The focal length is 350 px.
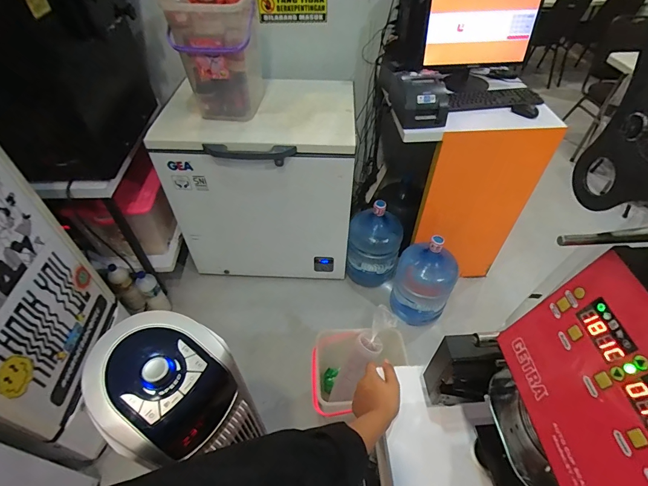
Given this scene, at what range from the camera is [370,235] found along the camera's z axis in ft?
5.686

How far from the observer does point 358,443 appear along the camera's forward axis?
1.522 feet

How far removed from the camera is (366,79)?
1.756m

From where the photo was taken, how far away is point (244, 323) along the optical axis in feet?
5.866

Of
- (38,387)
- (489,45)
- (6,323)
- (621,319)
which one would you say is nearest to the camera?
(621,319)

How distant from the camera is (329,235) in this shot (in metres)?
1.676

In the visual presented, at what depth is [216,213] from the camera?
166.5 cm

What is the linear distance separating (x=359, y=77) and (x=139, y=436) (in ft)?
5.858

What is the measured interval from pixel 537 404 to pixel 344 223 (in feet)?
4.205

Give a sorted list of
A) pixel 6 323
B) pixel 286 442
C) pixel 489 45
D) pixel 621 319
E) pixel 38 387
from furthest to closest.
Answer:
1. pixel 489 45
2. pixel 38 387
3. pixel 6 323
4. pixel 286 442
5. pixel 621 319

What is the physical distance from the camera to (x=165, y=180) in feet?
4.873

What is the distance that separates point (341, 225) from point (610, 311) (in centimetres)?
133.4

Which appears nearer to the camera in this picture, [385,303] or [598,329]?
[598,329]

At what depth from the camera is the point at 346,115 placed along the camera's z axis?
1464 mm

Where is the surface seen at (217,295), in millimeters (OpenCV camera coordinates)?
(-564, 281, 1860)

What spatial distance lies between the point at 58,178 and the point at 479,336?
153.9 cm

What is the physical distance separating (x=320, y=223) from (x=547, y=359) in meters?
1.325

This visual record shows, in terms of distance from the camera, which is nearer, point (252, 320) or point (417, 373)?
point (417, 373)

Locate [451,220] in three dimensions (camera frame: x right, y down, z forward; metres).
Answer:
(0.637, -0.110, 1.743)

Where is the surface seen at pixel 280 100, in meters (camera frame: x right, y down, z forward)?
(-0.193, -0.636, 1.564)

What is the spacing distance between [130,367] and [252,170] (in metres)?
1.112

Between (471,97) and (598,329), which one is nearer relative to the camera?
(598,329)

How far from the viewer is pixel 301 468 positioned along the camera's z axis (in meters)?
0.345
